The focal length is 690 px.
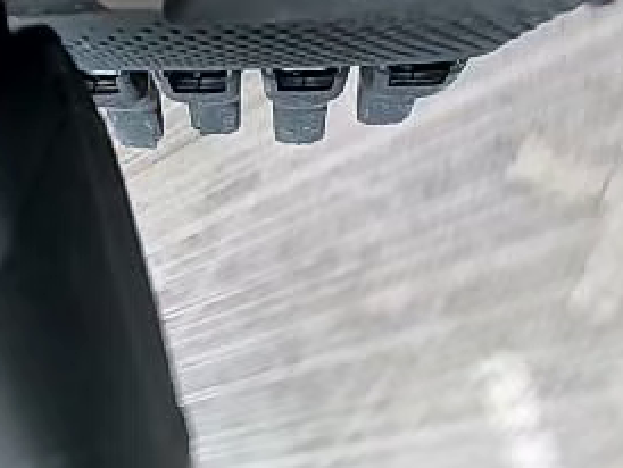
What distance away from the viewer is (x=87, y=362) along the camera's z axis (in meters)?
0.057

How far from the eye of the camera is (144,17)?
2.61 inches

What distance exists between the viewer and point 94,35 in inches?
2.89

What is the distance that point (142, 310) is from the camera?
0.067 m

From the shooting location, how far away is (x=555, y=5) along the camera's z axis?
0.065 meters

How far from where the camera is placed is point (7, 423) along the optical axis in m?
0.052

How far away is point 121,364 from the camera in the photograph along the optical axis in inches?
2.39

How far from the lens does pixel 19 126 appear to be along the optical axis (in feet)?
0.168
